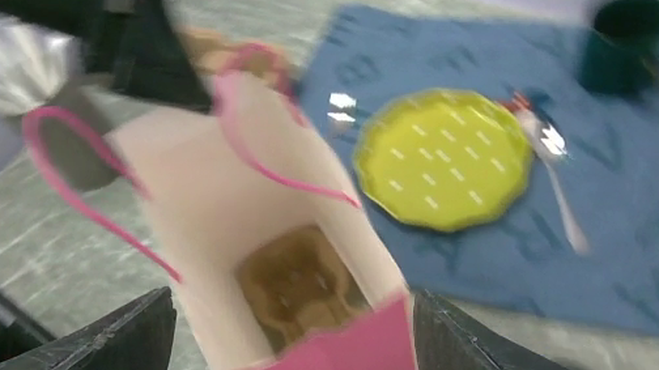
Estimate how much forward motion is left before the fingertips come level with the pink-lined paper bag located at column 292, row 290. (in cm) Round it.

around 22 cm

